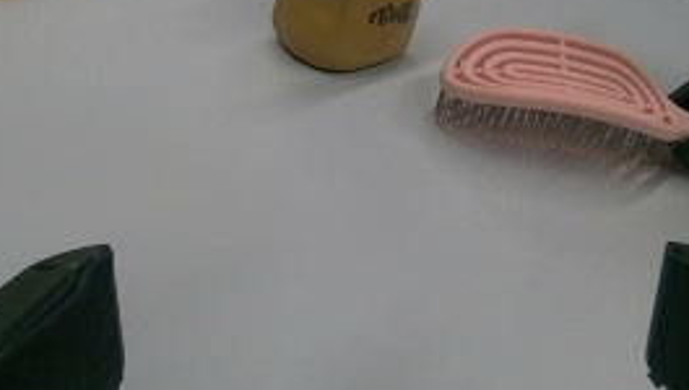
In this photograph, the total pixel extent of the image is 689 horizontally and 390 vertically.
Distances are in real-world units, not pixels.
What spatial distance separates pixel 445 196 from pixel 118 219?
135mm

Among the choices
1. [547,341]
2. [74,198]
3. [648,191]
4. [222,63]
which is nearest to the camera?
[547,341]

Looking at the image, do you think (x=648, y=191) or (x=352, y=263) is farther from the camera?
(x=648, y=191)

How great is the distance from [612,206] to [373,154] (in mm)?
112

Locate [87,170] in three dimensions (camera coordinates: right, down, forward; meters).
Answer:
(-0.106, -0.010, 0.229)

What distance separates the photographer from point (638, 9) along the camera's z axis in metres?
0.484

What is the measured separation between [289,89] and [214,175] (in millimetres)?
84

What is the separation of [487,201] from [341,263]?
0.263 ft

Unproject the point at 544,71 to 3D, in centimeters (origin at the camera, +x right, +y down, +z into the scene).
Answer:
(10.0, -6.1, 28.9)

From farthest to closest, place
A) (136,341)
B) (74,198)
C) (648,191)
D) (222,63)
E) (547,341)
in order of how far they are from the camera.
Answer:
(222,63) → (648,191) → (74,198) → (547,341) → (136,341)

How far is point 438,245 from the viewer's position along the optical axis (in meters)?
0.223

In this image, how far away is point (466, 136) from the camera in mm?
291

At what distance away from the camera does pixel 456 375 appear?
0.177 metres

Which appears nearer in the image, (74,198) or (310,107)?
(74,198)

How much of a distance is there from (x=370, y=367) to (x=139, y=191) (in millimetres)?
116

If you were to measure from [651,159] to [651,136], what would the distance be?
21 mm

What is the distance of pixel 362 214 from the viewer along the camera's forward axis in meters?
0.231

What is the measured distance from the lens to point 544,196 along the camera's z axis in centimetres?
25.9

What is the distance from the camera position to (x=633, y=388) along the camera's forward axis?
0.602 ft

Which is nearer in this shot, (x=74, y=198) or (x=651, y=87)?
(x=74, y=198)

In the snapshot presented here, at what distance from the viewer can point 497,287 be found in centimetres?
21.0

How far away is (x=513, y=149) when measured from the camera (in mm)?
287

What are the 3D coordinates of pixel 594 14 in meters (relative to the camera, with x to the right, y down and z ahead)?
(0.196, -0.142, 0.459)
